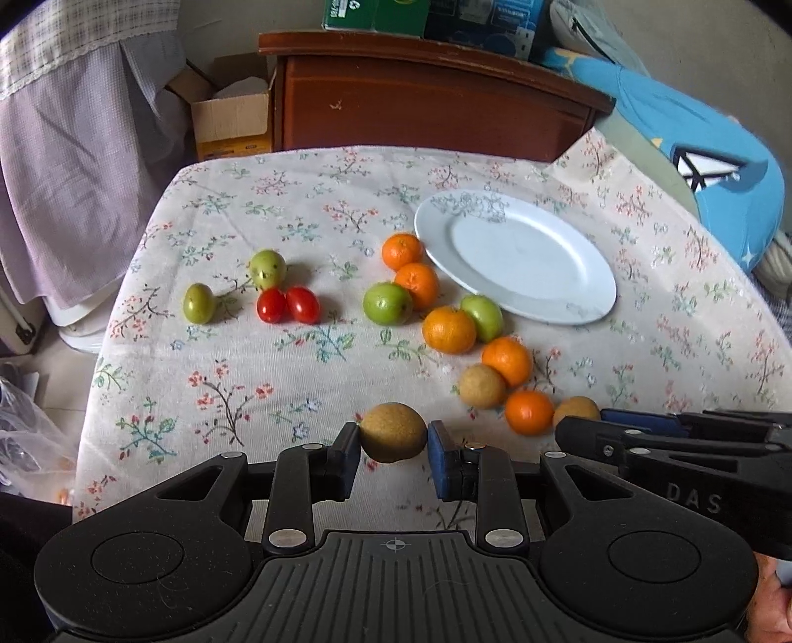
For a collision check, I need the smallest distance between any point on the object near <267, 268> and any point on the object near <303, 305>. about 12 mm
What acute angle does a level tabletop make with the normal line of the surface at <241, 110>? about 9 degrees
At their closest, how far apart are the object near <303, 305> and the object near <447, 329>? about 68 mm
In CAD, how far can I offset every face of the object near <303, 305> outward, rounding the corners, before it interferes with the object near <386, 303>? about 31 mm
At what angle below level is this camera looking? about 46 degrees
